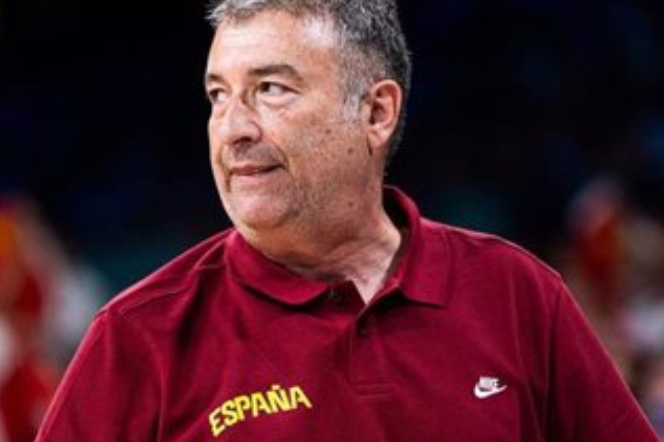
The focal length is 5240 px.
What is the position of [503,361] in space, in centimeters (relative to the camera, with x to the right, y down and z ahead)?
(23, 18, 688)

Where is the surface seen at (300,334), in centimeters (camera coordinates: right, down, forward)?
(-4, 15, 680)

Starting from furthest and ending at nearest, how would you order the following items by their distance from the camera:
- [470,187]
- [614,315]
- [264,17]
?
[470,187] → [614,315] → [264,17]

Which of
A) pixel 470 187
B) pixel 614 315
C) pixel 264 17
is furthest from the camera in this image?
pixel 470 187

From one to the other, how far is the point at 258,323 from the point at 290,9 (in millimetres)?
412

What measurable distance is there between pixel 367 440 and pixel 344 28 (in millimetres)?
557

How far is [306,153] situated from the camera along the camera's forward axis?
6757mm

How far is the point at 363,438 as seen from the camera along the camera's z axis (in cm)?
664

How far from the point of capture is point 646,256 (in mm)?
23674

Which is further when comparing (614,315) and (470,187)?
(470,187)

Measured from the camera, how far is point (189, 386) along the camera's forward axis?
6730mm

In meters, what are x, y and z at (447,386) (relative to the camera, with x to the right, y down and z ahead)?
(0.15, 0.21, 6.76)

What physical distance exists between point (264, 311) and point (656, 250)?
16704mm

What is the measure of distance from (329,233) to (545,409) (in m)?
0.40

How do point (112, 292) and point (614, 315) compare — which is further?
point (112, 292)

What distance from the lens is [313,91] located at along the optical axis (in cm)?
674

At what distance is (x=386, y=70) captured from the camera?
694 centimetres

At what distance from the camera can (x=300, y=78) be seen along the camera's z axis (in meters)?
6.73

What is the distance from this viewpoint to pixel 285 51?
22.1 feet

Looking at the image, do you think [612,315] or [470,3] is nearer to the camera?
[612,315]

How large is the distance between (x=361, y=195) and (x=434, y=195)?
21.7 m

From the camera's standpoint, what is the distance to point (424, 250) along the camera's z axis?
7.06m

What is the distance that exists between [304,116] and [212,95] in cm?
20
